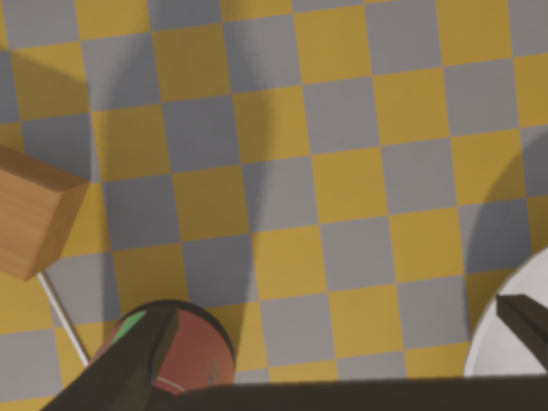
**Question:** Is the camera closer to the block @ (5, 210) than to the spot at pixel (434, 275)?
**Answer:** Yes.

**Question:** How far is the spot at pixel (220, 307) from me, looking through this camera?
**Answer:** 30.7 cm.

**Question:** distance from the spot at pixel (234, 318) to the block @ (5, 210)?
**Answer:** 11.0 cm.

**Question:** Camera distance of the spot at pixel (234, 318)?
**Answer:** 30.8 cm.

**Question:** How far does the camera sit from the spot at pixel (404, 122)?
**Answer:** 29.9 cm.

